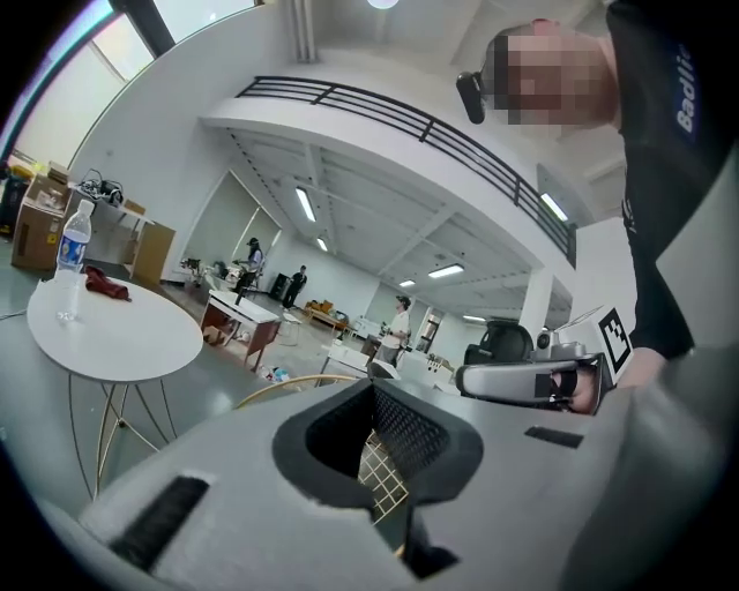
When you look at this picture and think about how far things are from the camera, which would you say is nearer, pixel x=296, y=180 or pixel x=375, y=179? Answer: pixel x=375, y=179
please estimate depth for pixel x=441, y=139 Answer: ~5.8 ft
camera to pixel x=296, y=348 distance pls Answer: ~10.1 ft
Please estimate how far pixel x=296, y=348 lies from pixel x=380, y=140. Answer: ~11.2 ft
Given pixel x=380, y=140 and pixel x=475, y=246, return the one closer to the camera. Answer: pixel x=380, y=140
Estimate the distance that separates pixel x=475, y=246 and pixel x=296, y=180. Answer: ~11.1 ft
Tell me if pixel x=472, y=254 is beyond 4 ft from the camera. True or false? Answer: true
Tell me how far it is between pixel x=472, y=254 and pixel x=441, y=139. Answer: ~6.5 ft
